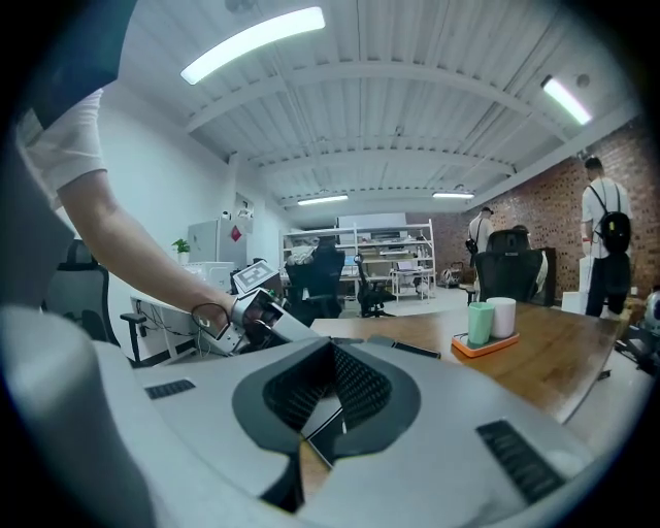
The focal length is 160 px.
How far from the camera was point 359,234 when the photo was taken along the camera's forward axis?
3.840m

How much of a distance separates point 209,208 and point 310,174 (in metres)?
1.959

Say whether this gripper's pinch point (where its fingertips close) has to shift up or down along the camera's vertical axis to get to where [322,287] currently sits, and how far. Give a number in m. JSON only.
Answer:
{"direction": "down", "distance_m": 0.214}

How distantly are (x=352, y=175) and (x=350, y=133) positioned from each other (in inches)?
44.50

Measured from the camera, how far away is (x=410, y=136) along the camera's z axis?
1.802 metres

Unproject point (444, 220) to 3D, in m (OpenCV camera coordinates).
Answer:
(3.336, -1.214, 3.956)

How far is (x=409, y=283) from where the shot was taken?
3.524 metres

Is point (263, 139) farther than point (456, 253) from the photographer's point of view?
No

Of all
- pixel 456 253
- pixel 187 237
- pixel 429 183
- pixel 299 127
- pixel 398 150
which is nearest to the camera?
pixel 187 237

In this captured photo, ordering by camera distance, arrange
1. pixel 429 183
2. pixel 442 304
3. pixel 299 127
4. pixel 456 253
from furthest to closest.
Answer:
pixel 456 253 > pixel 429 183 > pixel 442 304 > pixel 299 127

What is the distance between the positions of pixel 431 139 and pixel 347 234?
269.2 centimetres

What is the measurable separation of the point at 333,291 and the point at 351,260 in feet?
6.010

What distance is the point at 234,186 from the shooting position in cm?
194.7

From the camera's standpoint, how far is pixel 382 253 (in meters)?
3.359

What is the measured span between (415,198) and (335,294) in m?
3.664

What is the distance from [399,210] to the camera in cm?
376.4

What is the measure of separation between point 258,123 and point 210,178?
3.266 feet

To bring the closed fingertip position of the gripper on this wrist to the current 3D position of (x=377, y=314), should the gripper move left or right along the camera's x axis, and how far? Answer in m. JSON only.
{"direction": "right", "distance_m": 0.701}

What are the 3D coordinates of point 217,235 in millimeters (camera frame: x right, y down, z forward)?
(-1127, -250, 1318)

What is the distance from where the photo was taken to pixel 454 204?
3.491m

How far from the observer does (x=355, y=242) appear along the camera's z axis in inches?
138.22

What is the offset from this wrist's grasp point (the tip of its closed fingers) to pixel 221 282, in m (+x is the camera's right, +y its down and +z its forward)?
(-0.762, 0.092, 0.838)

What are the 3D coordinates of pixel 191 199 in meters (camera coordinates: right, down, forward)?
(-1.723, -0.754, 1.449)

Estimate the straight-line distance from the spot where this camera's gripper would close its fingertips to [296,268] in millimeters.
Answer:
1725

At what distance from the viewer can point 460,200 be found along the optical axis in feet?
11.188

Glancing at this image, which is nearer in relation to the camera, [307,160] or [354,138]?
[354,138]

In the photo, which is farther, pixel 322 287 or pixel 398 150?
pixel 398 150
